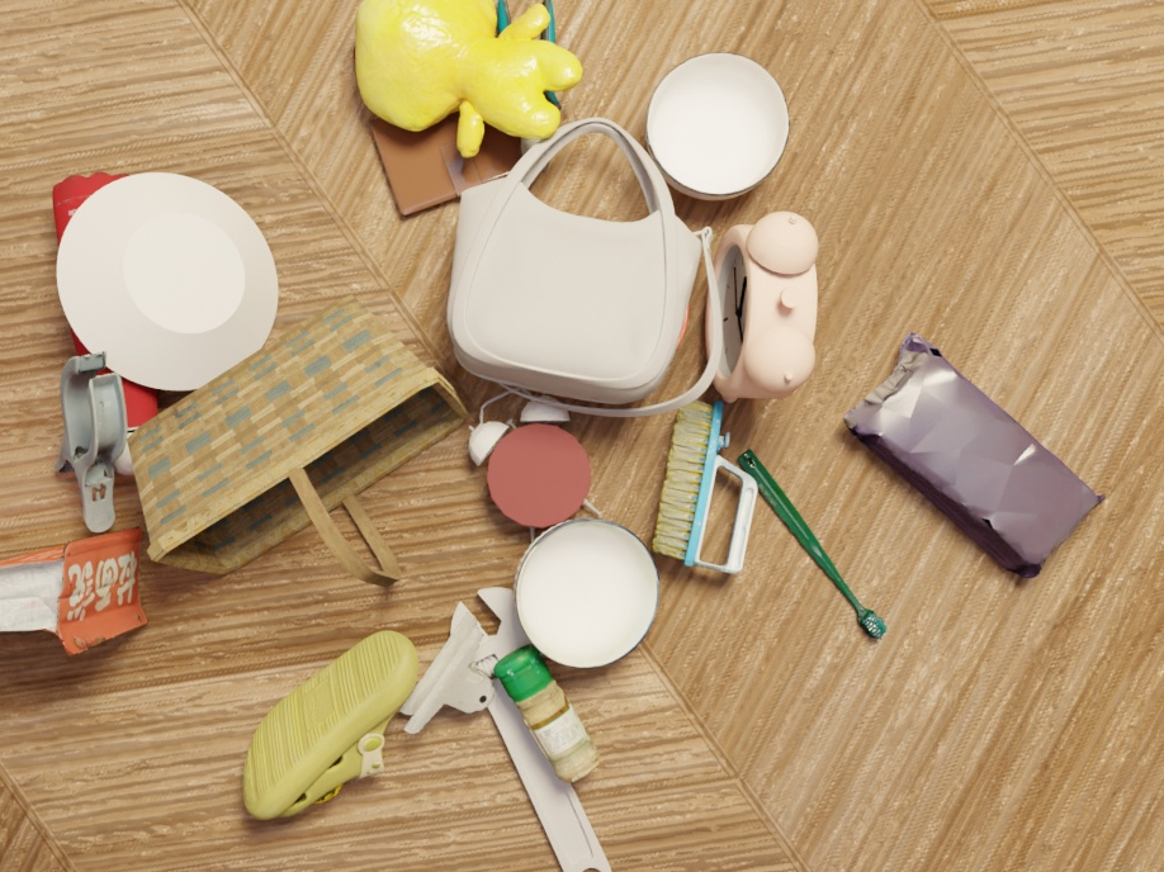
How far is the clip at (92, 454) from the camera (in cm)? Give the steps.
Edges: (100, 353), (88, 530)
Actual size across the view ≈ 14.0 cm
Apparent size = sqrt((100 - 88)^2 + (530 - 353)^2) = 177 px
Focal length ≈ 1160 px
Distance from the camera = focal length * actual size / apparent size = 1160 * 14.0 / 177 = 91.8 cm
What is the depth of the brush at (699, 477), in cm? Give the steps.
Edges: (721, 401), (689, 567)
Actual size across the view ≈ 13.7 cm
Apparent size = sqrt((721 - 689)^2 + (567 - 401)^2) = 169 px
Distance from the camera = focal length * actual size / apparent size = 1160 * 13.7 / 169 = 94.0 cm
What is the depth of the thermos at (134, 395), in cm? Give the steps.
Edges: (63, 180), (67, 469)
Actual size across the view ≈ 23.4 cm
Apparent size = sqrt((67 - 63)^2 + (469 - 180)^2) = 289 px
Distance from the camera = focal length * actual size / apparent size = 1160 * 23.4 / 289 = 93.9 cm
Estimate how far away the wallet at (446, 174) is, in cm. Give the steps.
Edges: (377, 151), (521, 151)
Actual size across the view ≈ 12.0 cm
Apparent size = 521 - 377 = 144 px
Distance from the camera = focal length * actual size / apparent size = 1160 * 12.0 / 144 = 96.7 cm
